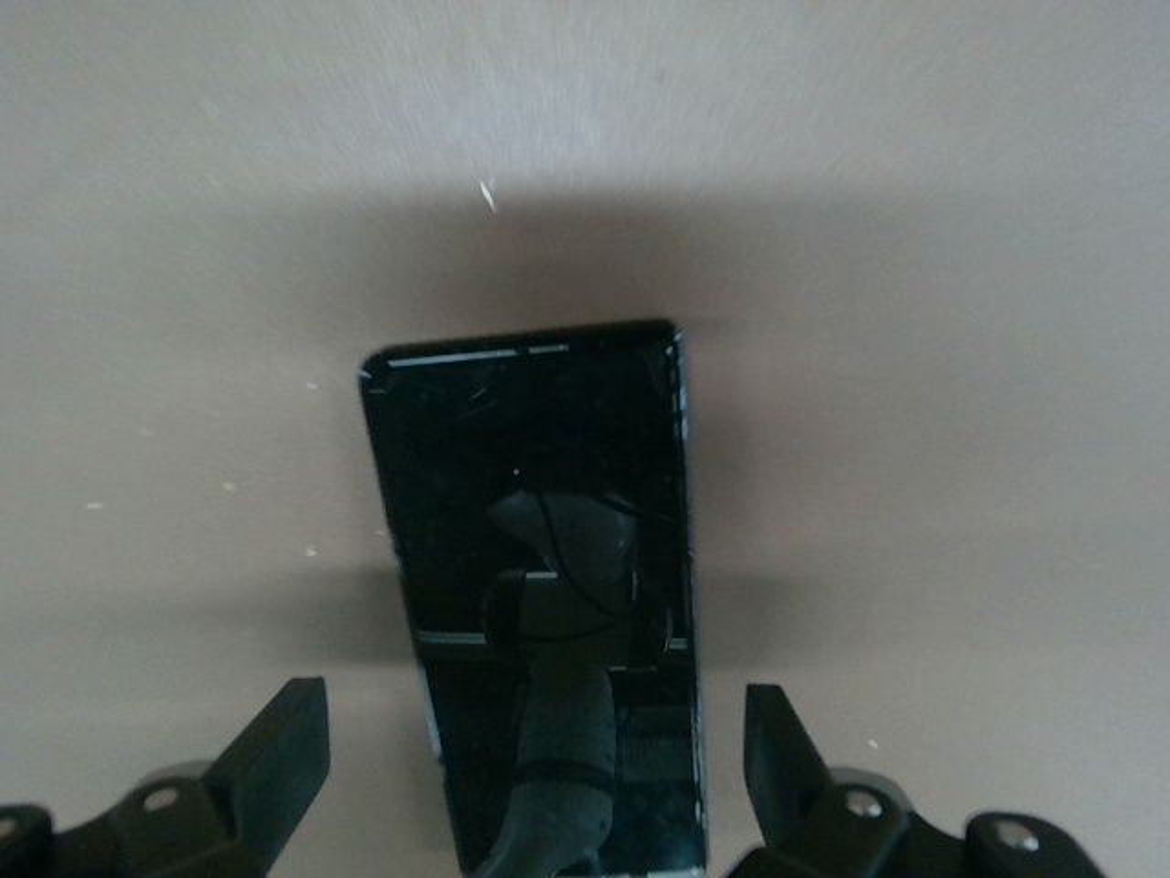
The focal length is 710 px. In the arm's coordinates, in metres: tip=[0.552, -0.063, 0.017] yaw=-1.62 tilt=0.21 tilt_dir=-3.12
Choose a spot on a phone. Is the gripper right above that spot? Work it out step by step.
Phone: pixel (531, 452)
Going straight down, the gripper lands at: (544, 677)
Error right in the picture ≈ -0.002 m
Error up in the picture ≈ 0.058 m
Picture right, in the arm's axes = (cos(yaw), sin(yaw)) = (cos(-1.62), sin(-1.62)) = (-0.049, -0.999)
Picture up, in the arm's axes = (-sin(yaw), cos(yaw)) = (0.999, -0.049)
Move = error right · picture right + error up · picture up = -0.002 · (-0.049, -0.999) + 0.058 · (0.999, -0.049) = (0.058, -0.001) m
New position = tip + move = (0.552, -0.063) + (0.058, -0.001) = (0.610, -0.064) m
Distance to move = √(0.058² + (-0.001)²) = 0.058 m
Lined up (within 0.02 m)? 0.058 ≥ 0.02, so no
